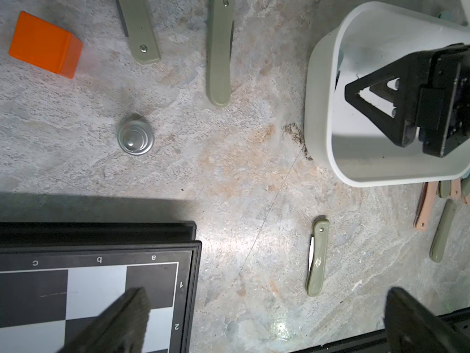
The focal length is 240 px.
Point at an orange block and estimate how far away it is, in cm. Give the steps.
Pixel: (44, 44)
Endpoints: (38, 66), (54, 25)
Apparent size = sqrt((54 - 38)^2 + (66 - 25)^2) = 44 px
Physical size ≈ 2.8 cm
Distance from the camera = focal length * physical size / apparent size = 240 * 2.8 / 44 = 15.3 cm
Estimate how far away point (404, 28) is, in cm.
25.6
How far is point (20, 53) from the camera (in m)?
0.161
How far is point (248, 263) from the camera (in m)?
0.287
